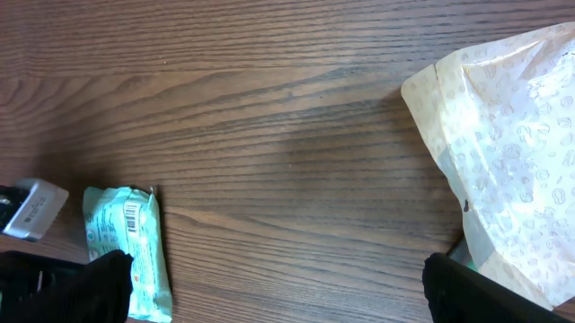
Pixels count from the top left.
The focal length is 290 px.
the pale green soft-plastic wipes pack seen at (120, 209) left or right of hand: left
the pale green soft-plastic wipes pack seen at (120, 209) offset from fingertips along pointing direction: 13.9cm
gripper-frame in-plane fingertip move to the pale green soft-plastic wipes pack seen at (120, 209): 14.4cm left / 7.3cm down
